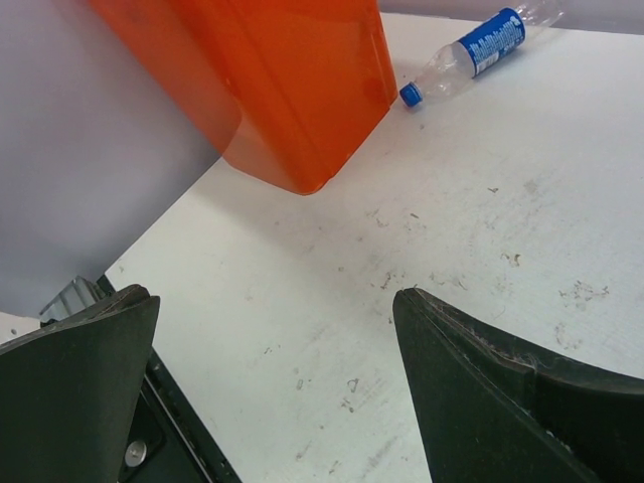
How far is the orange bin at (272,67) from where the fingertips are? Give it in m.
0.396 metres.
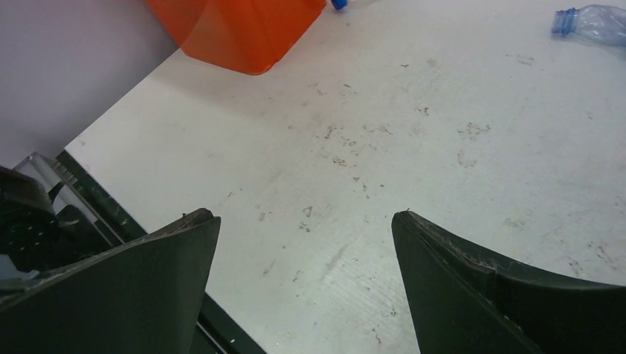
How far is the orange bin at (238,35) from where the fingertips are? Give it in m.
0.424 metres.
